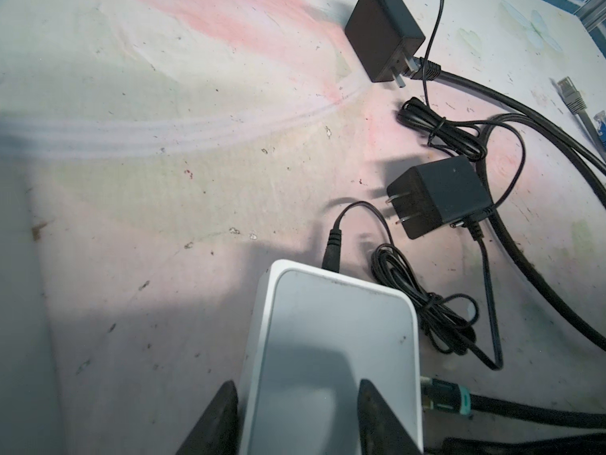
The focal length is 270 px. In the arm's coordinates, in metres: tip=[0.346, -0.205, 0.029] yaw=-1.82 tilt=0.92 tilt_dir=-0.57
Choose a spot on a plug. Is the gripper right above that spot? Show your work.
Plug: at (382, 31)
Spot straight below the gripper: (293, 393)
Gap right in the image ≈ 0.064 m
Gap up in the image ≈ 0.205 m
Image right, in the arm's axes = (cos(yaw), sin(yaw)) = (cos(-1.82), sin(-1.82)) = (-0.247, -0.969)
Image up, in the arm's axes = (-sin(yaw), cos(yaw)) = (0.969, -0.247)
Move = gap right · image right + gap up · image up = 0.064 · (-0.247, -0.969) + 0.205 · (0.969, -0.247) = (0.183, -0.113) m
New position = tip + move = (0.346, -0.205) + (0.183, -0.113) = (0.529, -0.318) m
Length of the move = √(0.183² + (-0.113)²) = 0.215 m
Lined up (within 0.02 m)? 0.215 ≥ 0.02, so no
